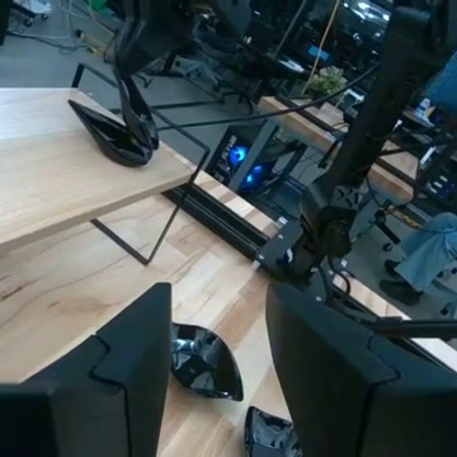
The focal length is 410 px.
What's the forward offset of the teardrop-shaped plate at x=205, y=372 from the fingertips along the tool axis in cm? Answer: 24.5 cm
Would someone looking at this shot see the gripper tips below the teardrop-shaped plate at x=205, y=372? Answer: no
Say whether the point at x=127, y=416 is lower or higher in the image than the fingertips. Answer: lower
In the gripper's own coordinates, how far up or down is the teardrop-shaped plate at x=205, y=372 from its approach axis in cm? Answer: down by 21.9 cm
